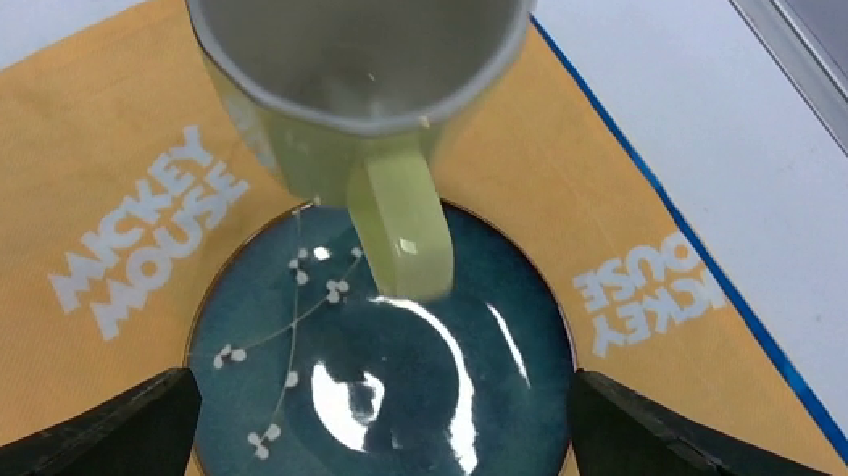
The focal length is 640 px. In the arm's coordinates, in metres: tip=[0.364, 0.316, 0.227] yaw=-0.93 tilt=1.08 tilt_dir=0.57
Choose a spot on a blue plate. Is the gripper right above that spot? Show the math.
Blue plate: at (381, 436)
Spot straight below the gripper: (340, 412)
Offset right in the picture ≈ 0.023 m
Offset up in the picture ≈ -0.013 m
Picture right, in the arm's axes = (cos(yaw), sin(yaw)) = (cos(-0.93), sin(-0.93)) = (0.598, -0.802)
Picture up, in the arm's axes = (-sin(yaw), cos(yaw)) = (0.802, 0.598)
Move = offset right × picture right + offset up × picture up = 0.023 × (0.598, -0.802) + (-0.013) × (0.802, 0.598) = (0.003, -0.026) m
Goal = tip + move = (0.364, 0.316) + (0.003, -0.026) = (0.367, 0.290) m
Distance to move = √(0.003² + (-0.026)²) = 0.026 m
Lined up (within 0.02 m)? 0.026 ≥ 0.02, so no
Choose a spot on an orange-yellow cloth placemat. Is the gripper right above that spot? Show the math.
Orange-yellow cloth placemat: at (26, 197)
Spot straight below the gripper: (340, 412)
Offset right in the picture ≈ -0.182 m
Offset up in the picture ≈ 0.122 m
Picture right, in the arm's axes = (cos(yaw), sin(yaw)) = (cos(-0.93), sin(-0.93)) = (0.598, -0.802)
Picture up, in the arm's axes = (-sin(yaw), cos(yaw)) = (0.802, 0.598)
Move = offset right × picture right + offset up × picture up = -0.182 × (0.598, -0.802) + 0.122 × (0.802, 0.598) = (-0.011, 0.219) m
Goal = tip + move = (0.364, 0.316) + (-0.011, 0.219) = (0.353, 0.535) m
Distance to move = √((-0.011)² + 0.219²) = 0.219 m
Lined up (within 0.02 m)? 0.219 ≥ 0.02, so no
